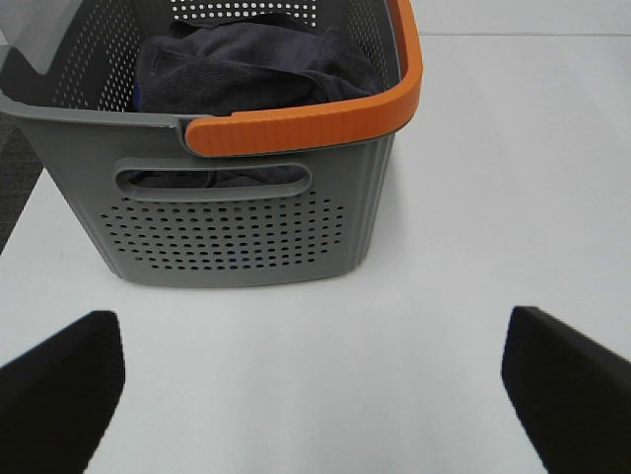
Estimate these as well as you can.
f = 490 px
side shift to align with the grey basket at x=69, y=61:
left: 0.189 m
forward gap from the jaw tips along the approach axis to the grey basket:
0.309 m
gripper line to the grey basket, vertical (wrist cam):
up: 0.048 m
